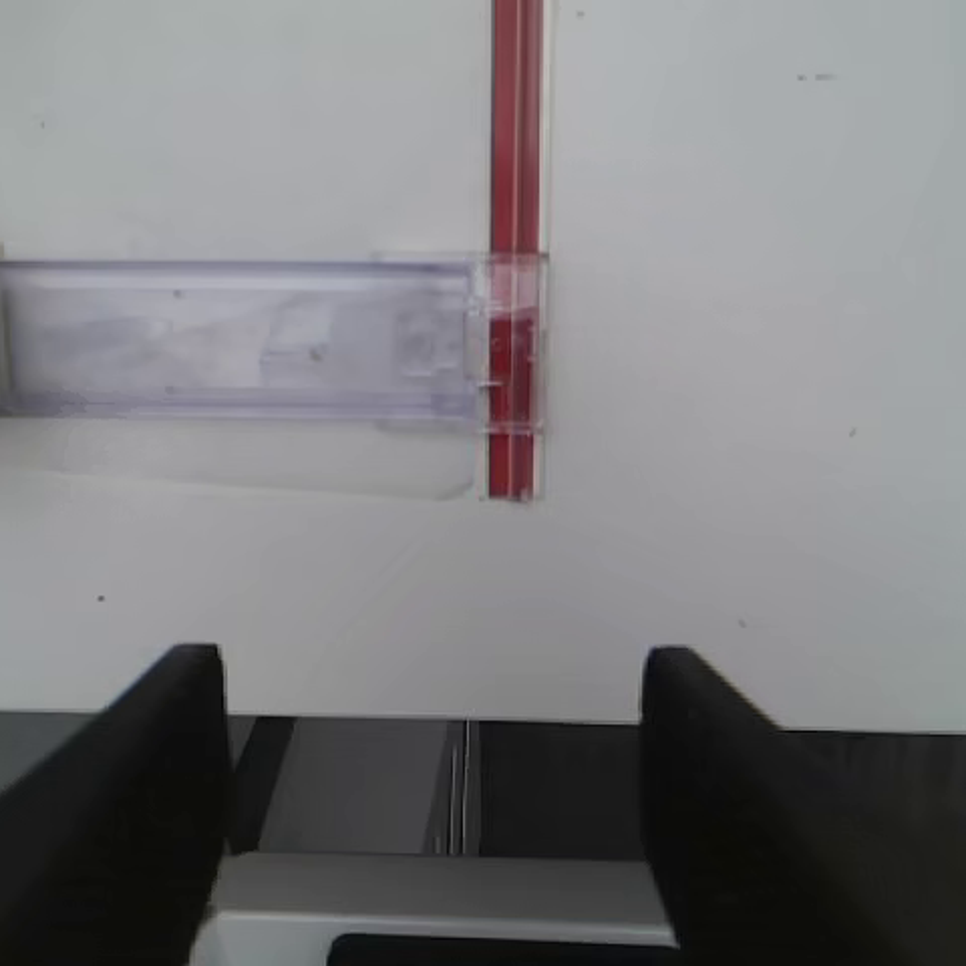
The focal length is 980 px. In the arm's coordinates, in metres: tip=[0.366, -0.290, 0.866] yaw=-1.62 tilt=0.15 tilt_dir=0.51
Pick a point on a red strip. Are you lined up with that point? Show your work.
Red strip: pixel (504, 393)
Going straight down, the gripper lands at: (469, 486)
Offset right in the image ≈ 0.007 m
Offset up in the image ≈ 0.021 m
Image right, in the arm's axes = (cos(yaw), sin(yaw)) = (cos(-1.62), sin(-1.62)) = (-0.049, -0.999)
Image up, in the arm's axes = (-sin(yaw), cos(yaw)) = (0.999, -0.049)
Move = offset right · image right + offset up · image up = 0.007 · (-0.049, -0.999) + 0.021 · (0.999, -0.049) = (0.021, -0.008) m
Target = tip + move = (0.366, -0.290) + (0.021, -0.008) = (0.387, -0.298) m
Distance to move = √(0.021² + (-0.008)²) = 0.022 m
Lined up (within 0.02 m)? 0.022 ≥ 0.02, so no
